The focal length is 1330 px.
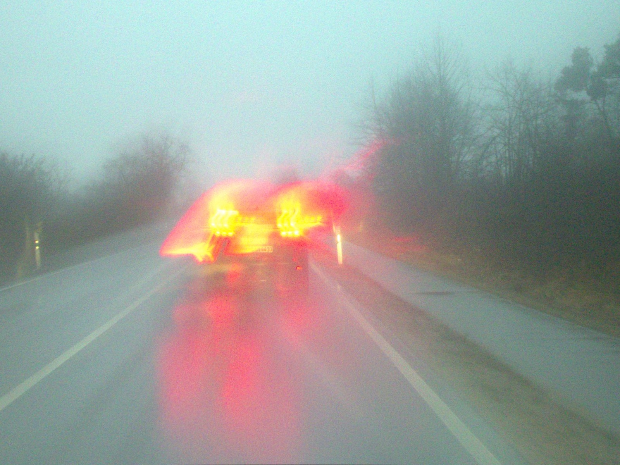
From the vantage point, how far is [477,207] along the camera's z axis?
154ft

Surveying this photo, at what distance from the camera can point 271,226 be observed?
2146 cm

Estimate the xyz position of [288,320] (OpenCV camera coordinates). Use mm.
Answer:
(-349, 1411, 21416)

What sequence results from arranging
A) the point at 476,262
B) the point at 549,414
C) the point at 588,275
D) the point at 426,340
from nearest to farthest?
the point at 549,414, the point at 426,340, the point at 588,275, the point at 476,262

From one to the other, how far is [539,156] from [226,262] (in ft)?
118

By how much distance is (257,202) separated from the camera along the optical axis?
21584 millimetres

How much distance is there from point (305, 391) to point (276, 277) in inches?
74.6

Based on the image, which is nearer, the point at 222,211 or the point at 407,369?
the point at 407,369

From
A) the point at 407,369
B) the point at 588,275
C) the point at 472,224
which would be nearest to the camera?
the point at 407,369

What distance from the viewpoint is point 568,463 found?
8.52 meters

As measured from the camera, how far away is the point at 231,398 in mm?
21282

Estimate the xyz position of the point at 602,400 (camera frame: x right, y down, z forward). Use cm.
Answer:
(262, 149, 1194)

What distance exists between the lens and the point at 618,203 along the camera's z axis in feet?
154

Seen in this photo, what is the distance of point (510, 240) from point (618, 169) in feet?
59.3

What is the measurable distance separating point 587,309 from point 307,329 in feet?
16.2

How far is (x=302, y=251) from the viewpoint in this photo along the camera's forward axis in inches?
846

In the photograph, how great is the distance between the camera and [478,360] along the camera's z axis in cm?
1492

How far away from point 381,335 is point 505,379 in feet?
9.17

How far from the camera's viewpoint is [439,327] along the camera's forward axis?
19.0 metres

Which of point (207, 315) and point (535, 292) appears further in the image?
point (535, 292)

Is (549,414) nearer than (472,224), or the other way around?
(549,414)

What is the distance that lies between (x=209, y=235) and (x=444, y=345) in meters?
6.28

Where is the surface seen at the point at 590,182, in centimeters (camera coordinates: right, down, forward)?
(1104, -196, 5244)
